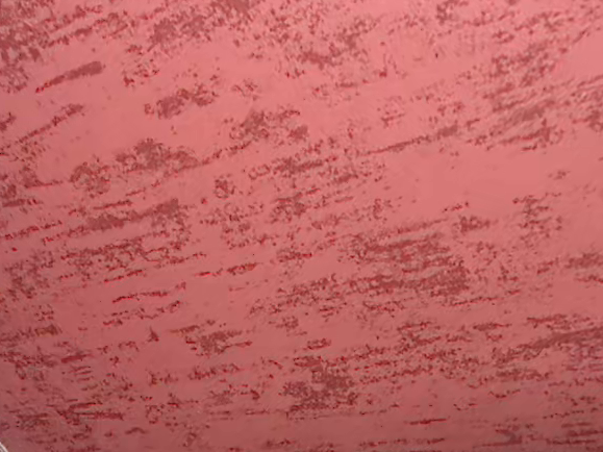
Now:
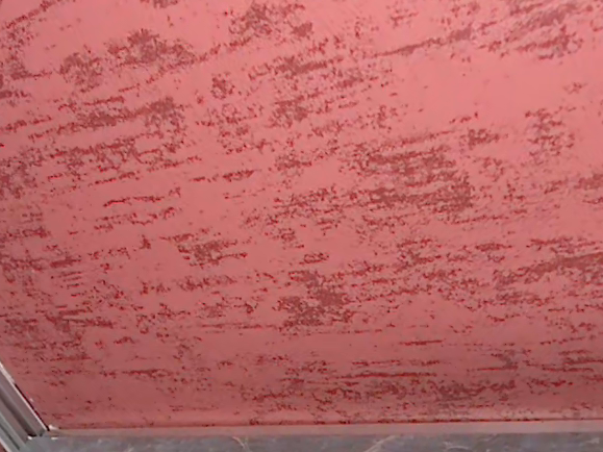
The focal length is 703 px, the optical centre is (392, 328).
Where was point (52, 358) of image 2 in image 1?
[63, 451]
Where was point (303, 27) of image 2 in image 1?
[299, 130]
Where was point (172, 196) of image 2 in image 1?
[178, 290]
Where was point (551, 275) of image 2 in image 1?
[549, 351]
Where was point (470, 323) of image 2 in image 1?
[472, 400]
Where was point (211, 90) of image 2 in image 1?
[214, 190]
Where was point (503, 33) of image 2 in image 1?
[488, 128]
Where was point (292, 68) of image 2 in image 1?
[289, 167]
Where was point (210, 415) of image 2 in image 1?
out of view
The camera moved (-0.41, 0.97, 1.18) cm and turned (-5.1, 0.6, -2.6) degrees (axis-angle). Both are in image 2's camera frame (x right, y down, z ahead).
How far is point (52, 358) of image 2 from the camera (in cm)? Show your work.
Same point in image 1: (63, 451)
Lens distortion: small, but non-square pixels can throw off triangulation
Estimated depth ≈ 72.8 cm
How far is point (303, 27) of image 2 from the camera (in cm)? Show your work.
Same point in image 1: (299, 130)
Lens distortion: small, but non-square pixels can throw off triangulation
Estimated depth ≈ 42.8 cm
